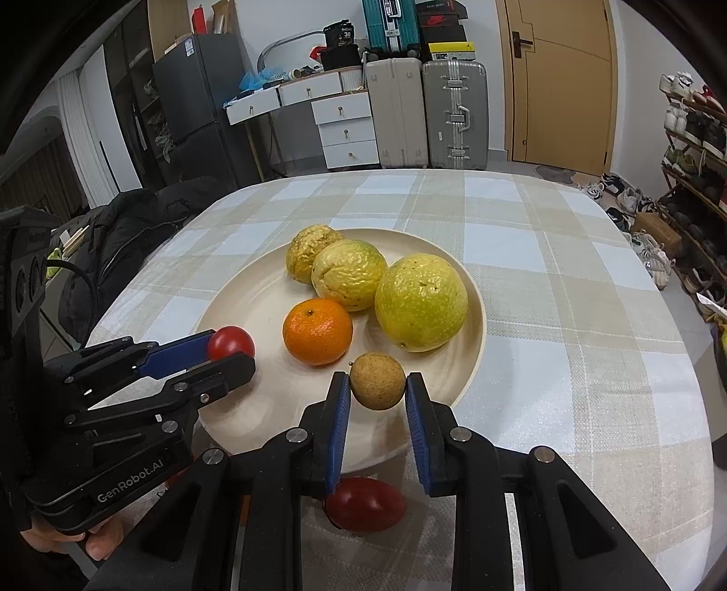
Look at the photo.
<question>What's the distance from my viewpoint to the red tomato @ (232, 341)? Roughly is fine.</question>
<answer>0.16 metres</answer>
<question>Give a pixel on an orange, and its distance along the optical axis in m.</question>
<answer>(317, 331), 0.17 metres</answer>
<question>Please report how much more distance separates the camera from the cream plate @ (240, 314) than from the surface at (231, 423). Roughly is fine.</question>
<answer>0.08 metres</answer>
